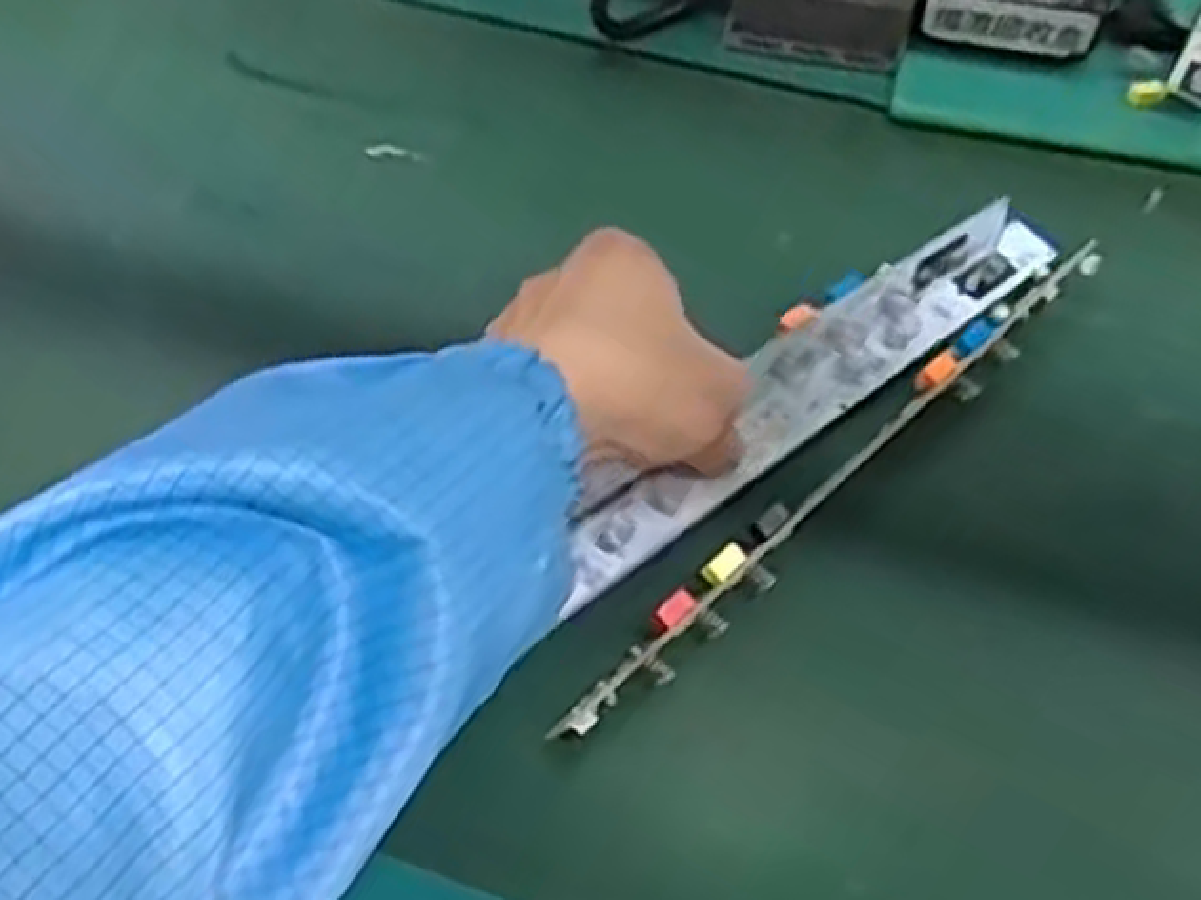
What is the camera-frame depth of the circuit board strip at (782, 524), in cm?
45.0
